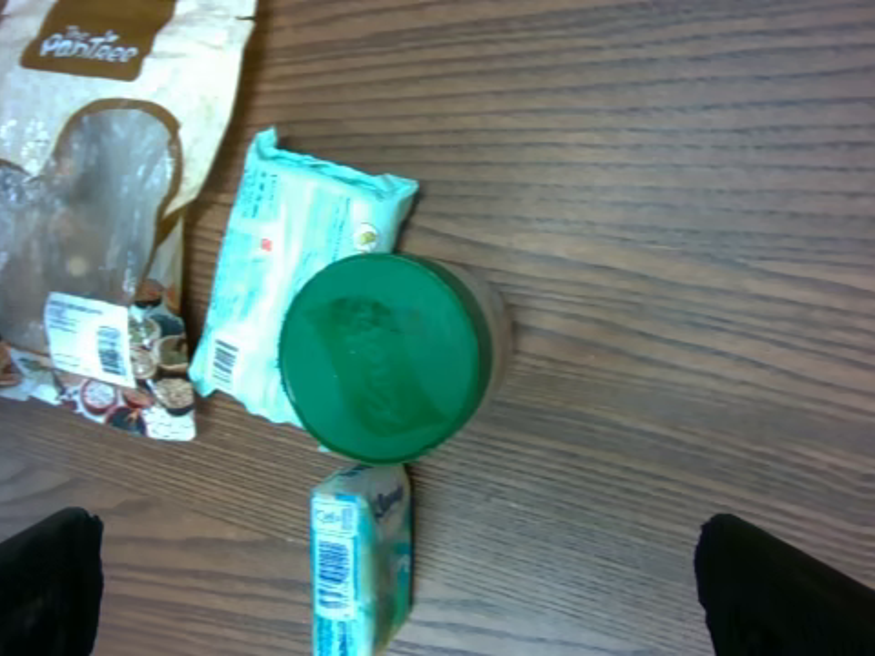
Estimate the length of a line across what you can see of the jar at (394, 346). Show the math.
True span ≈ 6.4 cm
Edges: (368, 461), (415, 256)
Span in pixels = sqrt((415 - 368)^2 + (461 - 256)^2) = 210 px
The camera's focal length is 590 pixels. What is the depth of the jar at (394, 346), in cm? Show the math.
Depth = focal length * true span / span in pixels = 590 * 6.4 / 210 = 18.0 cm
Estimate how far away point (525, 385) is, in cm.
25.1
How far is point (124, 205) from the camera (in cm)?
26.6
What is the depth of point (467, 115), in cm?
25.4
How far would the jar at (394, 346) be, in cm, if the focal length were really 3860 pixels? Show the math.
Depth = focal length * true span / span in pixels = 3860 * 6.4 / 210 = 117.6 cm
